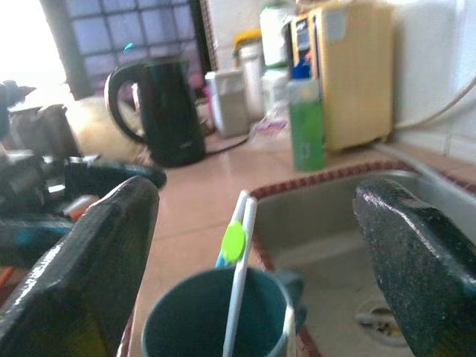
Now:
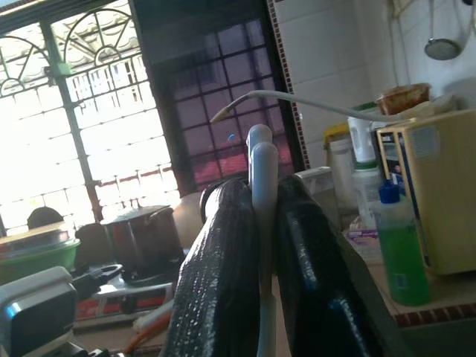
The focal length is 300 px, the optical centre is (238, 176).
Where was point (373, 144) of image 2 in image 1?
[285, 41]
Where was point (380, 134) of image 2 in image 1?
[294, 24]
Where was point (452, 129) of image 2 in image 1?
[357, 16]
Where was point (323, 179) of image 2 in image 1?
[233, 81]
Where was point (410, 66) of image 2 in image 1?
out of view
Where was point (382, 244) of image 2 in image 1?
[292, 118]
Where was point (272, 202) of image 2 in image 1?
on the gripper
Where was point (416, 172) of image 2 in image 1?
[325, 54]
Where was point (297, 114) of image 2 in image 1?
[207, 17]
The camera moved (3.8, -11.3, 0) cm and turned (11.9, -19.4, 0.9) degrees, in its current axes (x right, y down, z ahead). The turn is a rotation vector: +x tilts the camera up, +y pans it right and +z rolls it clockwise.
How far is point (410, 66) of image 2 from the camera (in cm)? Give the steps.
Match in image 1: out of view, so can't triangulate
Depth ≈ 77.3 cm
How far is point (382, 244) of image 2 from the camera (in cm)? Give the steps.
Match in image 1: (292, 118)
Lens distortion: small
Corrected for the turn = (292, 118) rotated by (-11.9, 19.4, -0.9) degrees = (406, 176)
Shift in y = 176 - 244 = -68 px
Pixels from centre = 176 - 176 = 0 px
Depth = (focal length * move down - pixels from centre * move ahead) / shift = (300 * (-11.3) - 0 * 0) / (-68) = (-3390 - 0) / (-68) = -3390 / (-68) = 49.9 cm
